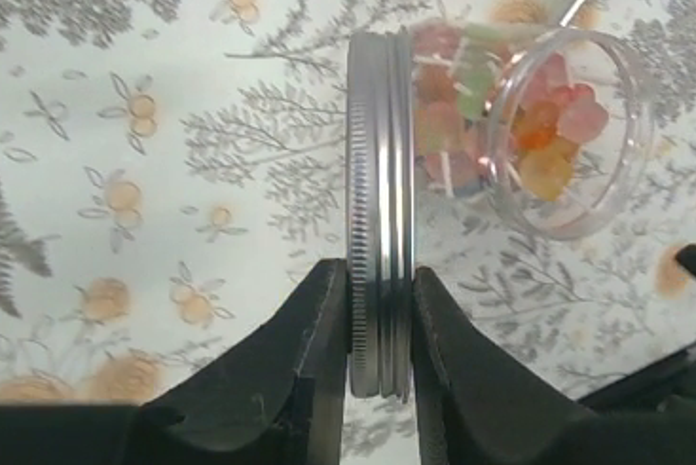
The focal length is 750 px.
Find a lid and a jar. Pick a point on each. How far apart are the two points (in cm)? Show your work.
Lid: at (382, 57), depth ≈ 14.4 cm
Jar: at (512, 120), depth ≈ 31.9 cm
Gap across the image ≈ 5.6 cm
Depth gap = 31.9 − 14.4 = 17.5 cm
Straight-line distance = √(gap across the image² + depth gap²) = √(5.6² + 17.5²) = 18.4 cm
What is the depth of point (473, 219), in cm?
39.9
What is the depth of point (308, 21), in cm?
32.4
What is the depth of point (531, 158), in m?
0.321
